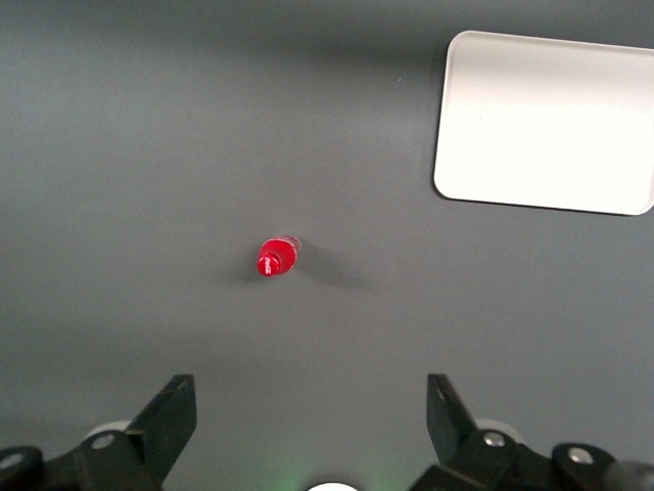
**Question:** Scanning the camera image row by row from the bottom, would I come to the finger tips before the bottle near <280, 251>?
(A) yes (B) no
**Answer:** (A)

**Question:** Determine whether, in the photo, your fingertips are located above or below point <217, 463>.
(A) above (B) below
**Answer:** (A)

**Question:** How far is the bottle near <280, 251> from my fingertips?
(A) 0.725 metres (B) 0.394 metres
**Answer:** (B)

